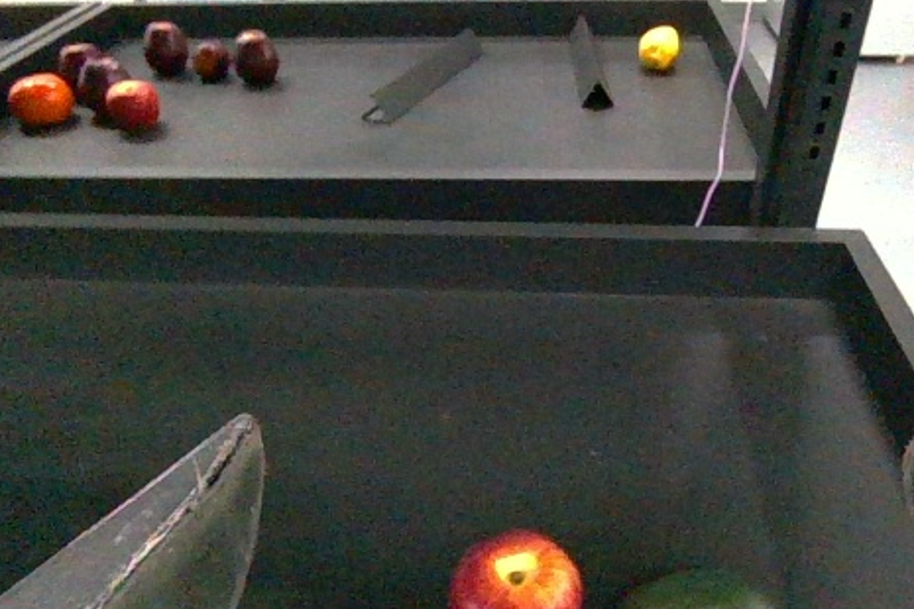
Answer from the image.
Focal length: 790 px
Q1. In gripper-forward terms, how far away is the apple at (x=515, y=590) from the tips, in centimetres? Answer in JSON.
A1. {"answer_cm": 22.5}

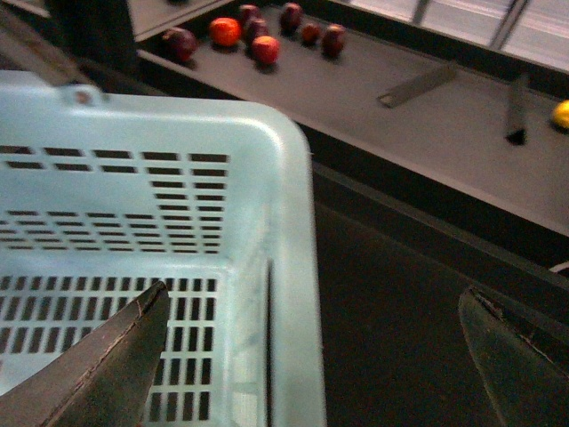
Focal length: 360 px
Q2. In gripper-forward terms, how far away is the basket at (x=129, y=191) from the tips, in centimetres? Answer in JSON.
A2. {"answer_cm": 15.7}

